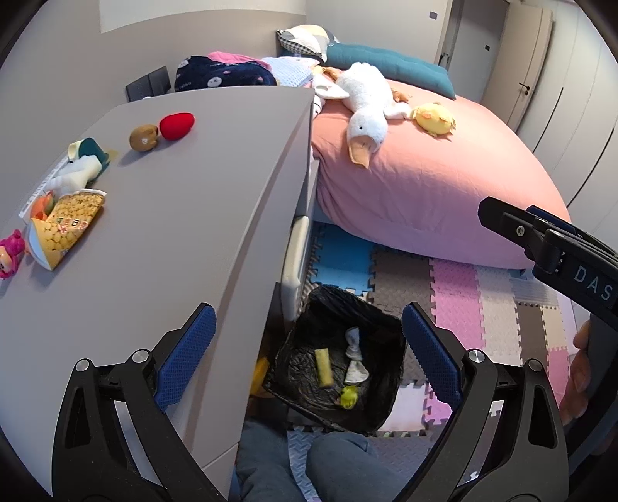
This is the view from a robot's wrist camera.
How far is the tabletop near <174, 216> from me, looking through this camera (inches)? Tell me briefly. From the viewpoint of this photo, the tabletop near <174, 216> is 6in away.
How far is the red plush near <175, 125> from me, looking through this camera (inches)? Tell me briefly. From the viewpoint of this photo, the red plush near <175, 125> is 9in away.
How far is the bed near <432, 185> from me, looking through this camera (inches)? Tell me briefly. From the viewpoint of this photo, the bed near <432, 185> is 29in away.
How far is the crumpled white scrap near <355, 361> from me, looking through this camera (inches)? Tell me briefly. From the viewpoint of this photo, the crumpled white scrap near <355, 361> is 29in away.
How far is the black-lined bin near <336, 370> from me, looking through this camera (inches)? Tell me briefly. From the viewpoint of this photo, the black-lined bin near <336, 370> is 29in away.
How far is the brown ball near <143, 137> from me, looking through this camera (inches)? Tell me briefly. From the viewpoint of this photo, the brown ball near <143, 137> is 8in away.
